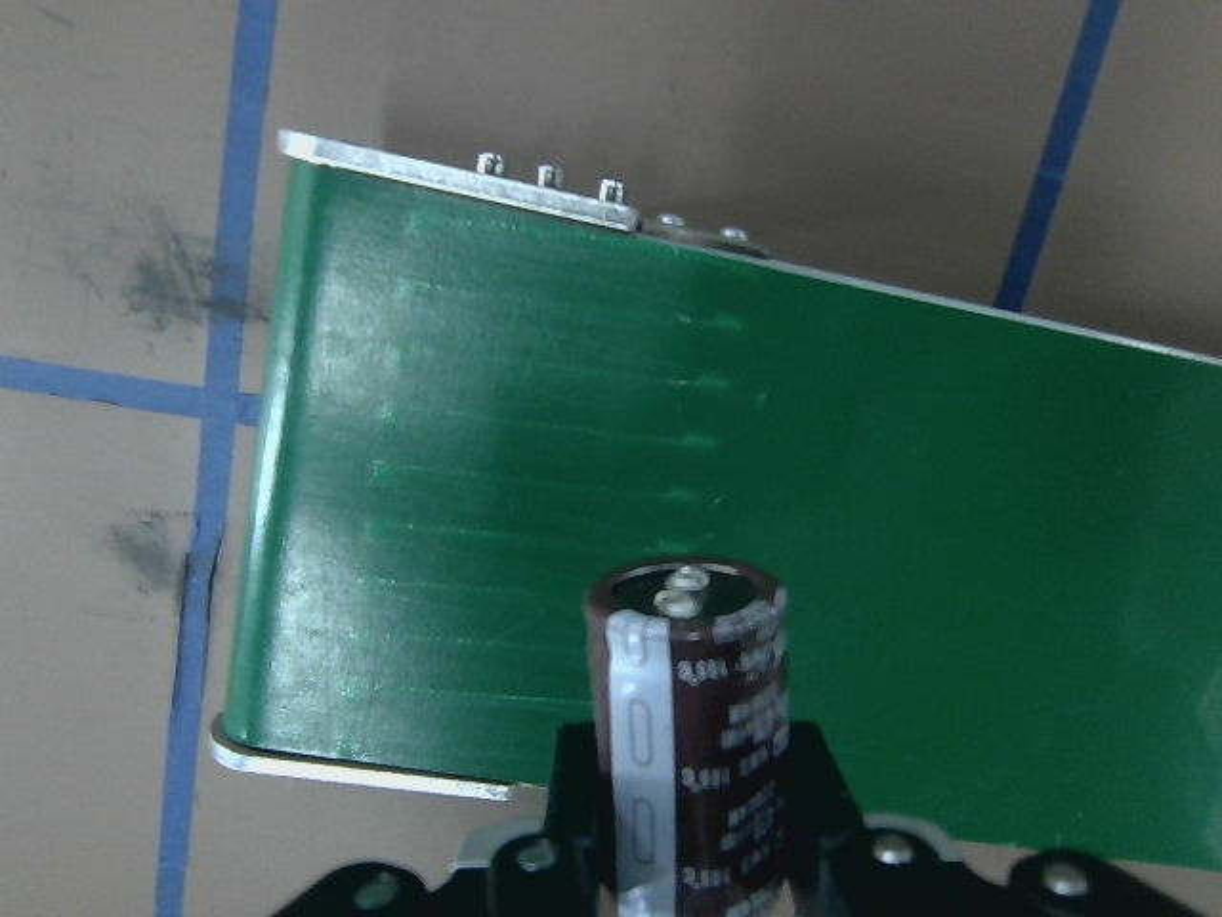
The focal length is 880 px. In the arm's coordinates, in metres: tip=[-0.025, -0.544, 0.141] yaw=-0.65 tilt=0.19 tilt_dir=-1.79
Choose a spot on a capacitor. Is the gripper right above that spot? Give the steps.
Capacitor: pixel (692, 707)
Spot straight below the gripper: (684, 779)
Offset right in the picture ≈ -0.003 m
Offset up in the picture ≈ 0.028 m
Picture right, in the arm's axes = (cos(yaw), sin(yaw)) = (cos(-0.65), sin(-0.65)) = (0.796, -0.605)
Picture up, in the arm's axes = (-sin(yaw), cos(yaw)) = (0.605, 0.796)
Move = offset right × picture right + offset up × picture up = -0.003 × (0.796, -0.605) + 0.028 × (0.605, 0.796) = (0.015, 0.024) m
Goal = tip + move = (-0.025, -0.544) + (0.015, 0.024) = (-0.010, -0.520) m
Distance to move = √(0.015² + 0.024²) = 0.028 m
Lined up (within 0.02 m)? 0.028 ≥ 0.02, so no
